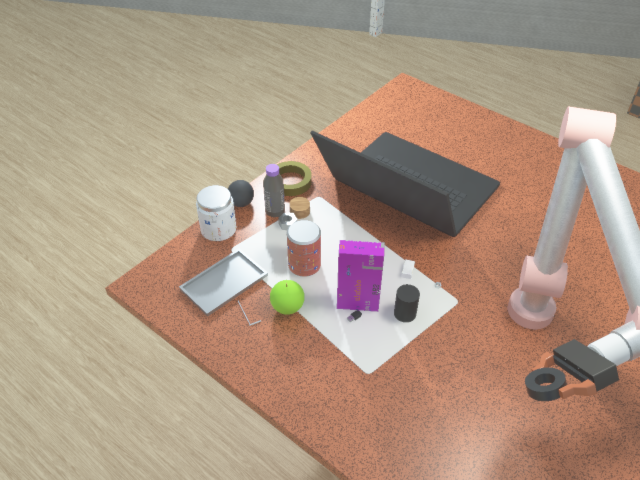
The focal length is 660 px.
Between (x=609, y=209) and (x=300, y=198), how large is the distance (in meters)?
0.734

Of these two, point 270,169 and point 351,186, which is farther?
point 351,186

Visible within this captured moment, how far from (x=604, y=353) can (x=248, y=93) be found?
8.559ft

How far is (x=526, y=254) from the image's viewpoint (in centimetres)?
152.9

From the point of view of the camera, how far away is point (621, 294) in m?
1.447

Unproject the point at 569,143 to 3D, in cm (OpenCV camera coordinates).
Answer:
(43.5, -16.8, 115.6)

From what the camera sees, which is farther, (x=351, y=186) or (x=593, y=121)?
(x=351, y=186)

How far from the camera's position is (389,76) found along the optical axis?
11.404 feet

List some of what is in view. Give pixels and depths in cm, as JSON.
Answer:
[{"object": "cylinder", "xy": [300, 207], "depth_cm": 159.7}, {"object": "tray", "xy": [223, 282], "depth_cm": 146.1}]

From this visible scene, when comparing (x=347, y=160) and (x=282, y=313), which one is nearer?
(x=282, y=313)

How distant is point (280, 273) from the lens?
1.484m

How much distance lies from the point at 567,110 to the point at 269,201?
70.5 centimetres

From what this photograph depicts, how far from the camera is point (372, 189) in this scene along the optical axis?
1.609 meters

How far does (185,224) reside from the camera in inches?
106.41

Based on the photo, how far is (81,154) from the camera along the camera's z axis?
301.8cm

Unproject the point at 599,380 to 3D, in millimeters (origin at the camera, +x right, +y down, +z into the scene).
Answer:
(435, 219, 1032)

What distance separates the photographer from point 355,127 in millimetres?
1868

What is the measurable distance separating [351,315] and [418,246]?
10.46 inches
